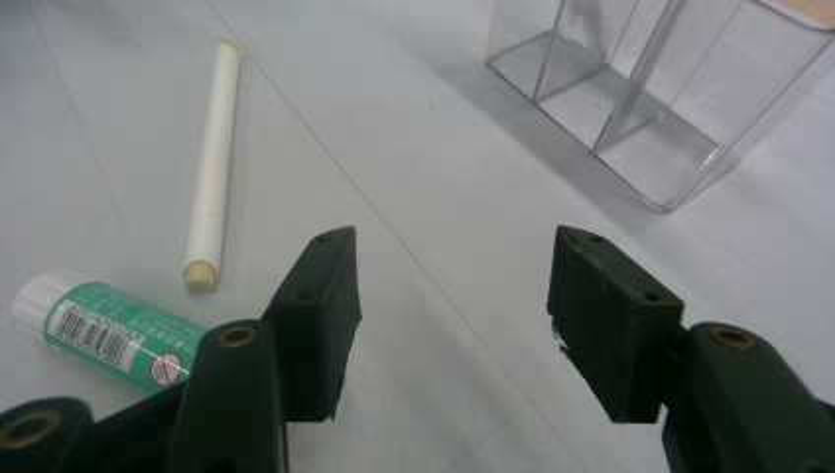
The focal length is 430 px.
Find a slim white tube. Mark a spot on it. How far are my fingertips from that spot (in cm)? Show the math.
Where the fingertips would meet: pixel (450, 260), depth ≈ 11.2 cm
Slim white tube: pixel (213, 172), depth ≈ 18.5 cm
Ahead = object depth - fingertip depth = 18.5 - 11.2 = 7.3 cm
Right of the fingertips ≈ -9.7 cm
Down from the fingertips ≈ -3.4 cm
Total distance = √(ahead² + right² + down²) = √(7.3² + (-9.7)² + (-3.4)²) = 12.6 cm
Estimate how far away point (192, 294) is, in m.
0.17
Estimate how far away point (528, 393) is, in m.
0.15
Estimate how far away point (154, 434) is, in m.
0.06
